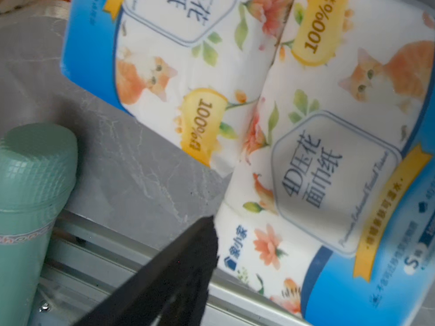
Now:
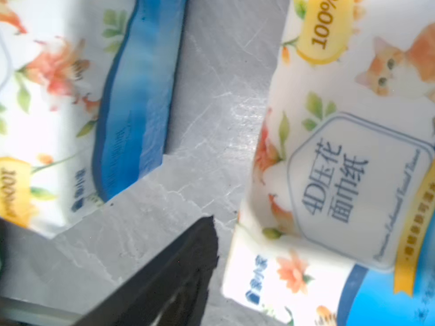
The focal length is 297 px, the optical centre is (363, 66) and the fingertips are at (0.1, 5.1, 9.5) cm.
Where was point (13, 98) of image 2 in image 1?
[231, 30]
